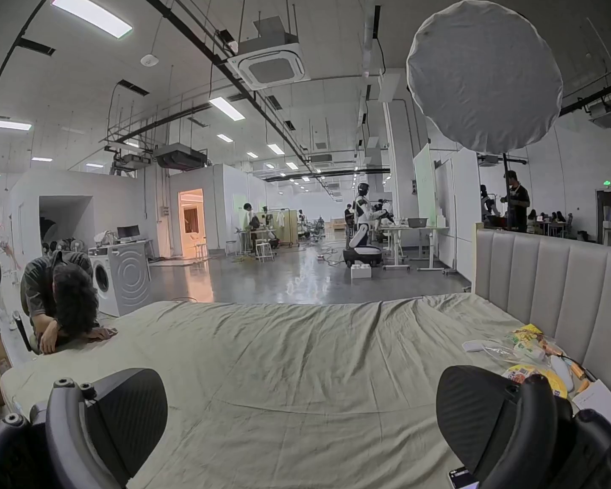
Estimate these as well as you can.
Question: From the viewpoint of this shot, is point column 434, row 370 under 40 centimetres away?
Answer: No

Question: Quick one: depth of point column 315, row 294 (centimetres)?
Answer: 308 centimetres

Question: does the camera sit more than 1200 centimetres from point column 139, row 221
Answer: No

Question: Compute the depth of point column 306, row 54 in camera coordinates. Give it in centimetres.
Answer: 476 centimetres

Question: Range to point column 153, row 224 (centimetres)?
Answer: 675 centimetres

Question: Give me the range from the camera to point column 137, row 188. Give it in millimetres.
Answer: 6715 millimetres

